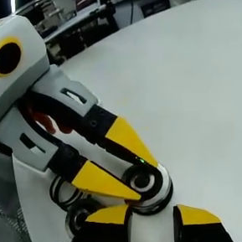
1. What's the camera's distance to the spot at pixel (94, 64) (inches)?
Roughly 16.4 inches
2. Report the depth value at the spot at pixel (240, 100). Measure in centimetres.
Roughly 17.1 centimetres
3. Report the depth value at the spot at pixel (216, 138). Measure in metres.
Roughly 0.151 metres
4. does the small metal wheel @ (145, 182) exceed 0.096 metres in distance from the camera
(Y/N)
Y
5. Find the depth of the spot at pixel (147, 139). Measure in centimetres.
Roughly 18.7 centimetres
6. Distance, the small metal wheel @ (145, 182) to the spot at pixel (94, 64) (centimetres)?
Roughly 35.2 centimetres
